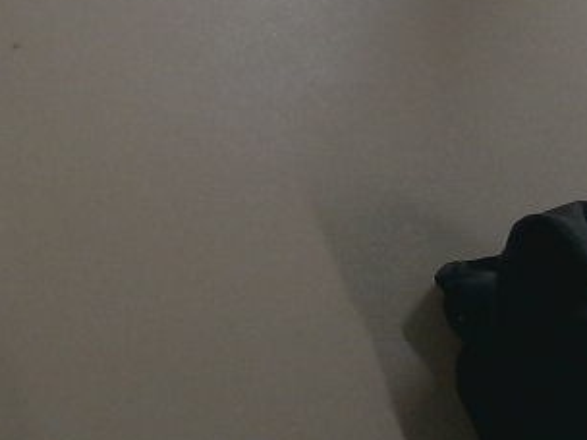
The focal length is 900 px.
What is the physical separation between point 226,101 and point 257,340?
9.7 centimetres

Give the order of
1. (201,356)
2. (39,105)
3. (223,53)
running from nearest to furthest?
(201,356) < (39,105) < (223,53)

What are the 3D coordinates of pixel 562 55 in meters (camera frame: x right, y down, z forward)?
(0.119, -0.073, 0.394)

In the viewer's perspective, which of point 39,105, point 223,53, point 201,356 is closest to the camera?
point 201,356

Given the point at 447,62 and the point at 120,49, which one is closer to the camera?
the point at 120,49

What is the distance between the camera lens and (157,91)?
349mm

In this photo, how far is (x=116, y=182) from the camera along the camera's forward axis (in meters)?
0.330

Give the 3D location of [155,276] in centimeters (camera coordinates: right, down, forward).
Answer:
(-4.9, 2.0, 31.8)

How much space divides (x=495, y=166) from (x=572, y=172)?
0.033 m

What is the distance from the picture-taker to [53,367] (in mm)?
299

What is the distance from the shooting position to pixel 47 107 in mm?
337

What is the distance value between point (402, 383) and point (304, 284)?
0.159 ft

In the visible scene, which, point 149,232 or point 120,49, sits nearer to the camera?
point 149,232

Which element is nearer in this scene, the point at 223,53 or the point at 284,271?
the point at 284,271

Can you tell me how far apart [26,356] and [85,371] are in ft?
0.066

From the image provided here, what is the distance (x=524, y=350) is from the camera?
31.8 cm

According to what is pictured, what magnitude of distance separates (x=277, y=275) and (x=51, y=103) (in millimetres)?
108

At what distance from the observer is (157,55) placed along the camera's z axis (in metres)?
0.355

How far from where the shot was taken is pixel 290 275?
328mm

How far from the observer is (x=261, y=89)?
0.358m

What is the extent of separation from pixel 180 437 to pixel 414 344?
89 mm

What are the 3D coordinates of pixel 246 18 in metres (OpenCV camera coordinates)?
(-0.020, -0.084, 0.371)

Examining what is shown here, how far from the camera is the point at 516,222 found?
35.5 cm
